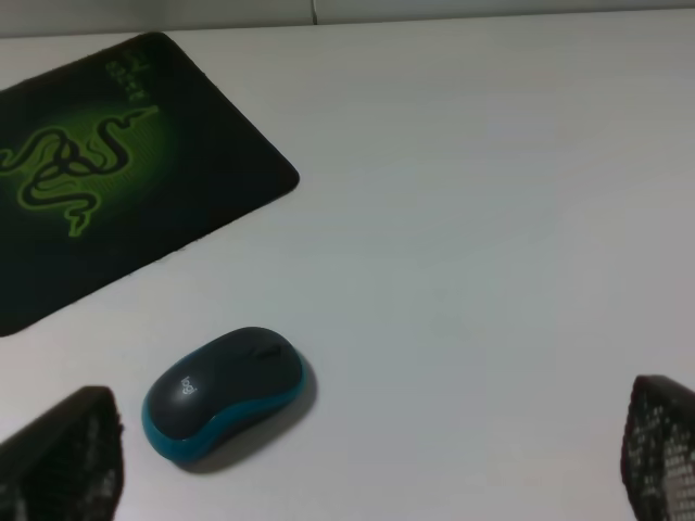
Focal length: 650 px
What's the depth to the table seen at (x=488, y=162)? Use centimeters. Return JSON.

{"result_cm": 51.8}

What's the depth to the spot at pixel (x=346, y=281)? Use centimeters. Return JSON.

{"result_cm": 45.6}

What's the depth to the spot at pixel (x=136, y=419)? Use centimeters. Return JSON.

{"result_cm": 40.5}

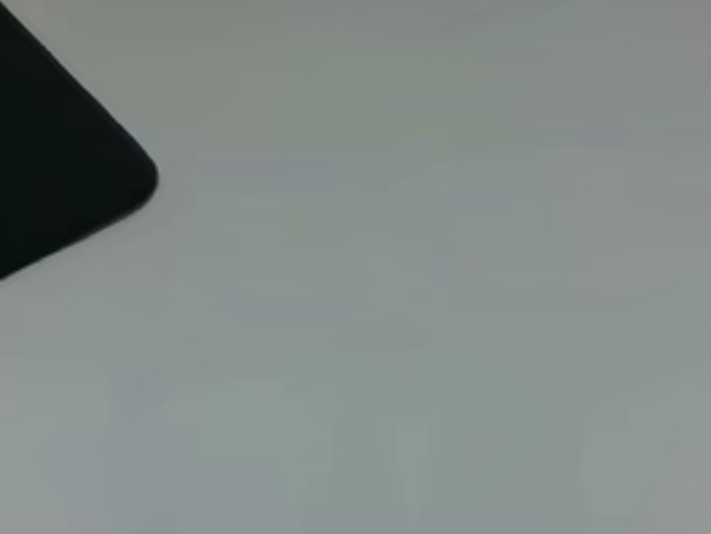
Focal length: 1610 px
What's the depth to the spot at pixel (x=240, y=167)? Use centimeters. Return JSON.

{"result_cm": 52.6}

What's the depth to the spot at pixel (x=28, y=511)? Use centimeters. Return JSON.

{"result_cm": 43.9}

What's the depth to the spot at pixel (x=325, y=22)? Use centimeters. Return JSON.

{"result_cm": 57.2}

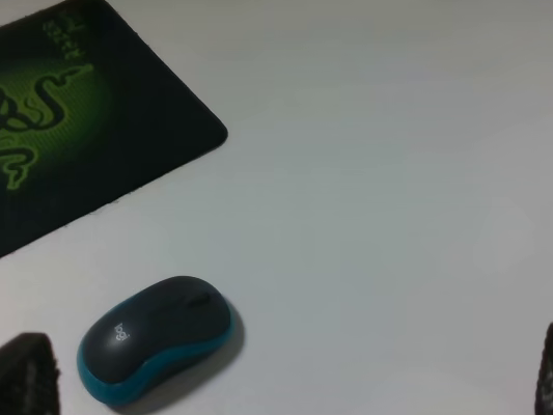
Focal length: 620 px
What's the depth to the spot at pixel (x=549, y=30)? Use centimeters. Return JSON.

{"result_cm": 57.7}

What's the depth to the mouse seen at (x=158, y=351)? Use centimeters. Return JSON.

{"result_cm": 36.6}

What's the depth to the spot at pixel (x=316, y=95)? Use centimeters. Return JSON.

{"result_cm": 54.5}

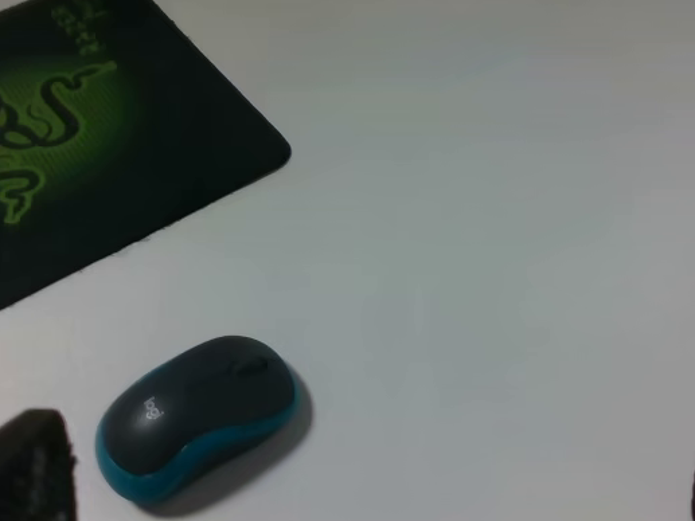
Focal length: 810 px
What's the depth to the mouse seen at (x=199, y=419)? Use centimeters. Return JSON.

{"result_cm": 37.0}

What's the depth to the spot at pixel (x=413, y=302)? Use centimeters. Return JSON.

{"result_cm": 44.3}

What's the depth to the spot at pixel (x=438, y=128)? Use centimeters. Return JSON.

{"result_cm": 52.6}

